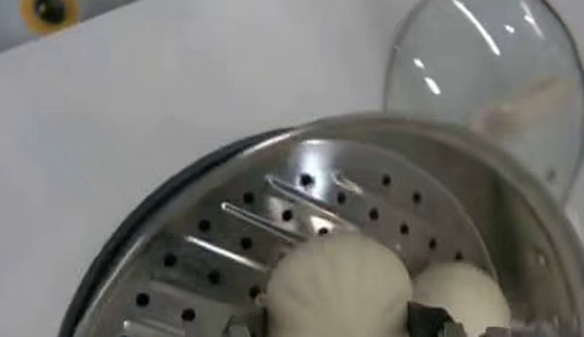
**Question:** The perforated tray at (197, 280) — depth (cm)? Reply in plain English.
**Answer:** The distance between the lens and the perforated tray at (197, 280) is 25.2 cm.

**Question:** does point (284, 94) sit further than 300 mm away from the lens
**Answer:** yes

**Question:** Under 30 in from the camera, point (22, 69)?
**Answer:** yes

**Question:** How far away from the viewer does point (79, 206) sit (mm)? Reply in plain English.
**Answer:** The distance between the lens and point (79, 206) is 371 mm.

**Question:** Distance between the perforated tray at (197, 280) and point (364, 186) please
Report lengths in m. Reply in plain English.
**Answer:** Measured point to point, the perforated tray at (197, 280) and point (364, 186) are 0.114 m apart.

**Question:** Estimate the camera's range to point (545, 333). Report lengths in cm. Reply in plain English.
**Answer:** Point (545, 333) is at a depth of 29.3 cm.

